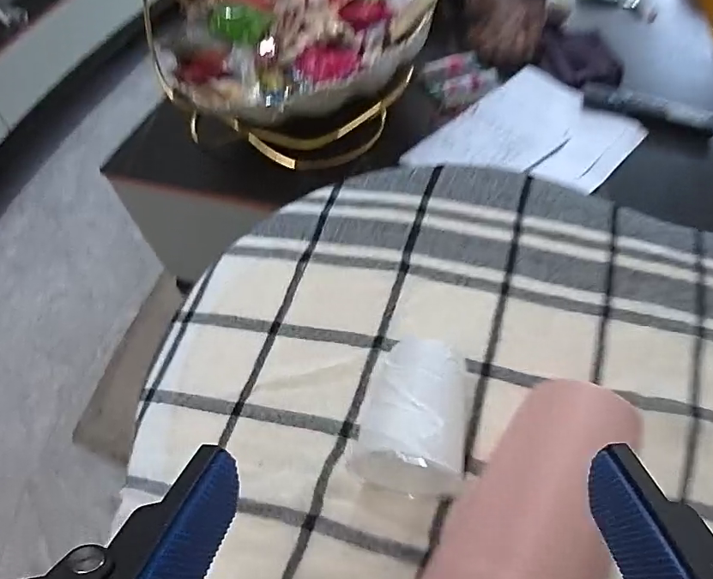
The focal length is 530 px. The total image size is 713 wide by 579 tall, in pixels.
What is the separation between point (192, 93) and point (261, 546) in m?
0.400

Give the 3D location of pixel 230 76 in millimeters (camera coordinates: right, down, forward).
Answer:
(-121, -199, 460)

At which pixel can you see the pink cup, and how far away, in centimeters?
(533,514), 16.9 centimeters

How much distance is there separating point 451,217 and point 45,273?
3.495ft

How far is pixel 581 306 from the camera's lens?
28.3 cm

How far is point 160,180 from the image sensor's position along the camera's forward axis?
1.769 ft

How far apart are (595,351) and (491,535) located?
138mm

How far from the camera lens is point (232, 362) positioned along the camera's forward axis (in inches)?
11.63

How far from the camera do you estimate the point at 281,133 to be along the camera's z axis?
1.578 feet

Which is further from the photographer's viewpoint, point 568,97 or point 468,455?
point 568,97

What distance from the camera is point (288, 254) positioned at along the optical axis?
0.334 m

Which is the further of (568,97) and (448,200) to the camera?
(568,97)

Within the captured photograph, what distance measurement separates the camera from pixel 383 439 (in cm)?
21.1

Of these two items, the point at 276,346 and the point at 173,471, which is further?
the point at 276,346

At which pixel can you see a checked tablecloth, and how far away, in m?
(703,322), 0.263 m

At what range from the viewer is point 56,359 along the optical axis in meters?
0.923

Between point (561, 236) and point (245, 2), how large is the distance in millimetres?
431

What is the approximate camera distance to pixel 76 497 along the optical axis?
29.83 inches

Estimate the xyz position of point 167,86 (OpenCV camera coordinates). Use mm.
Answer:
(-210, -222, 524)

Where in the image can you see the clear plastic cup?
(412,421)
